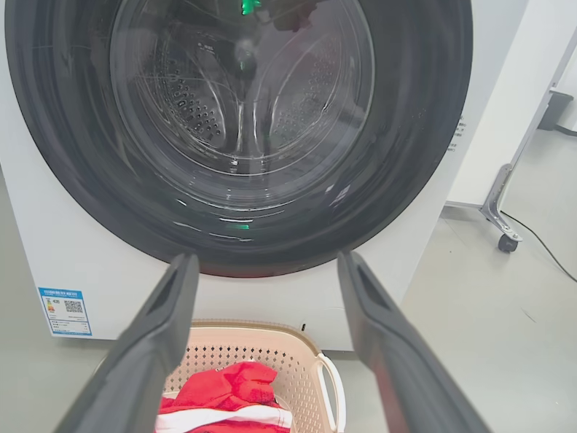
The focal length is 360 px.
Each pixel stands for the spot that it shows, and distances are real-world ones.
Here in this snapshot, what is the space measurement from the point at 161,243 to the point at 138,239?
29 millimetres

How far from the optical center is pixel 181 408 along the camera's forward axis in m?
0.436

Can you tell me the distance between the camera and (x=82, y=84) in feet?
1.124

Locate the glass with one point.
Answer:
[239,76]

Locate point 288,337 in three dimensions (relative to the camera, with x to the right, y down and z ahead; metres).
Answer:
(0.001, 0.173, 0.502)

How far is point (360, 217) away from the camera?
0.414 m

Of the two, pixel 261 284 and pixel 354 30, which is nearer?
pixel 354 30

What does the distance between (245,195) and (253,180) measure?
0.85 inches

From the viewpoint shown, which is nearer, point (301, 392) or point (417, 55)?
point (417, 55)

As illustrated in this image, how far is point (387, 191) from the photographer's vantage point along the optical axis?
396 mm

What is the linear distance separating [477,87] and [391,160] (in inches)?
5.43

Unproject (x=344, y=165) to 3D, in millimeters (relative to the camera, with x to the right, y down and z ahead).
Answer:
(63, -58, 409)

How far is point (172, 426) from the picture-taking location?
0.411 m

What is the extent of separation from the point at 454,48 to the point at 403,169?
119 millimetres

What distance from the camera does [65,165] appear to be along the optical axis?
0.366 metres

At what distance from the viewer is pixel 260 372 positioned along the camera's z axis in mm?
503

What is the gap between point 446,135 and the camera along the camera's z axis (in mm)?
363
